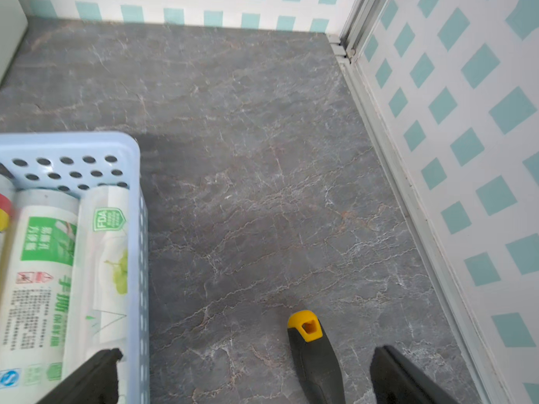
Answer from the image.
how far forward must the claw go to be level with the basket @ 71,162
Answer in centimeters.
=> 13.2cm
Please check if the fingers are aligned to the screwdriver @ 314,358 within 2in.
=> No
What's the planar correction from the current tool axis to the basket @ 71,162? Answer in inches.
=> 5.2in left; 1.5in up
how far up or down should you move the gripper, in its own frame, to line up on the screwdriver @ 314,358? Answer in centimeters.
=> 8.2cm down
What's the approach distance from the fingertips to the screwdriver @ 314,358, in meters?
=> 0.068m
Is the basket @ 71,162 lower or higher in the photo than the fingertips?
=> Higher
